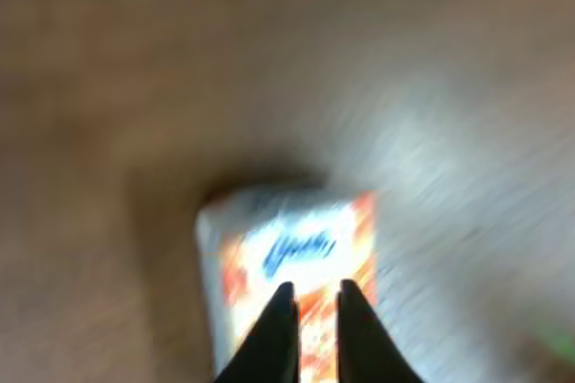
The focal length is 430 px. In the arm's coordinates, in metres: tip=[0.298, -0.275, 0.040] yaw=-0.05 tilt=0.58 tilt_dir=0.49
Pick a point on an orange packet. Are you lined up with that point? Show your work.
Orange packet: pixel (282, 242)
Where the gripper would land: (270, 258)
Error right in the image ≈ 0.004 m
Error up in the image ≈ 0.004 m
Image right, in the arm's axes = (cos(yaw), sin(yaw)) = (cos(-0.05), sin(-0.05)) = (0.999, -0.050)
Image up, in the arm's axes = (-sin(yaw), cos(yaw)) = (0.050, 0.999)
Move = error right × image right + error up × image up = 0.004 × (0.999, -0.050) + 0.004 × (0.050, 0.999) = (0.004, 0.004) m
New position = tip + move = (0.298, -0.275) + (0.004, 0.004) = (0.302, -0.271) m
Length of the move = √(0.004² + 0.004²) = 0.006 m
Lined up (within 0.02 m)? 0.006 < 0.02, so yes
